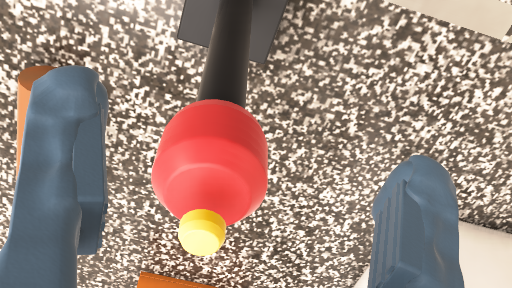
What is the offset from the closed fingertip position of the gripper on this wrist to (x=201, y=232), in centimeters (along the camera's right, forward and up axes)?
(-2.1, 6.8, -3.6)

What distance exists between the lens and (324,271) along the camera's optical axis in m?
0.70

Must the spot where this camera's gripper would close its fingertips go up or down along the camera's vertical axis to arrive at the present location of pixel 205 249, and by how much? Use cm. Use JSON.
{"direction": "down", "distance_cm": 4.4}

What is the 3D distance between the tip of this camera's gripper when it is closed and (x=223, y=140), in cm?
8.6

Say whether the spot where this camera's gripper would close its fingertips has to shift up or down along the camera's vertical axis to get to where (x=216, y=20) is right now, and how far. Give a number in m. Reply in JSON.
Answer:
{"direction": "up", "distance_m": 0.097}

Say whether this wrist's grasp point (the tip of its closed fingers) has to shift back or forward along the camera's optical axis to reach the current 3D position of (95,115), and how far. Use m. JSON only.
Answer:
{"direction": "back", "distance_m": 0.023}

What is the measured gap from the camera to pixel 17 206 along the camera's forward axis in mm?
78

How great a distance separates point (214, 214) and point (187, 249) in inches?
0.73

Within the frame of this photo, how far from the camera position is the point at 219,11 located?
1.235ft

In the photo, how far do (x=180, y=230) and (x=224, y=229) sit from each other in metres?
0.02

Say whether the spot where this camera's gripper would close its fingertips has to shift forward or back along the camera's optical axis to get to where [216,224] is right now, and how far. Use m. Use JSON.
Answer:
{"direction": "forward", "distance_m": 0.070}

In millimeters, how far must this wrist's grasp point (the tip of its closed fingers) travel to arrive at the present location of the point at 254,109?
409

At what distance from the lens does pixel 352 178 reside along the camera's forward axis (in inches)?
23.13

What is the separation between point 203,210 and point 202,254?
0.02 meters

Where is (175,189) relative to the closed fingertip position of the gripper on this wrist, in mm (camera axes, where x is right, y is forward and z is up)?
(-35, 90, -20)

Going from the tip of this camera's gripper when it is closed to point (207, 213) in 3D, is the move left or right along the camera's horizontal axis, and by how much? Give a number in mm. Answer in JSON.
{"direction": "left", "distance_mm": 19}

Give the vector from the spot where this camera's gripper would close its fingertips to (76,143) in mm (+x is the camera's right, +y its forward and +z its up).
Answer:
(-34, -31, 0)

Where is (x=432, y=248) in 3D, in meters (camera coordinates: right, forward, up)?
(0.037, 0.100, -0.022)

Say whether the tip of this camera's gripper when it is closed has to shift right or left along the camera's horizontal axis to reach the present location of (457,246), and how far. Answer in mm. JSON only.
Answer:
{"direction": "right", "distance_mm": 46}

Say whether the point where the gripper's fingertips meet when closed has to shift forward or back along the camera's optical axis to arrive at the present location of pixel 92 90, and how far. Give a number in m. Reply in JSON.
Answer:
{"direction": "back", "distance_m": 0.021}
